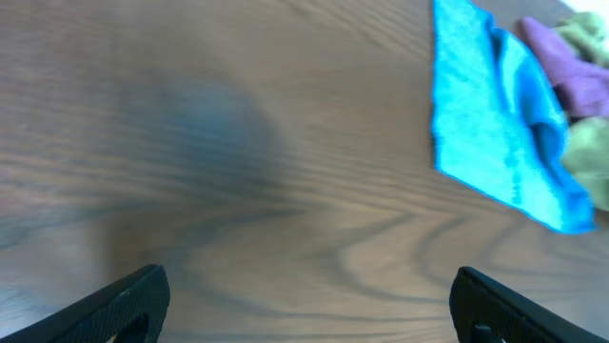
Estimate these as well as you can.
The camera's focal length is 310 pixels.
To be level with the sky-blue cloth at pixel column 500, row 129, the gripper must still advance 32 centimeters.
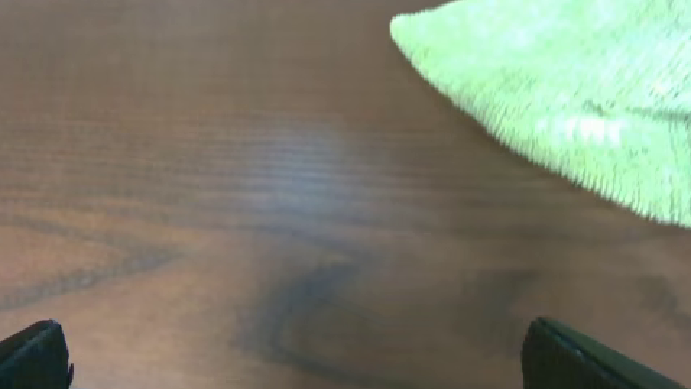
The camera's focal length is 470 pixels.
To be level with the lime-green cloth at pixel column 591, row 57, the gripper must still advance 15 centimeters.
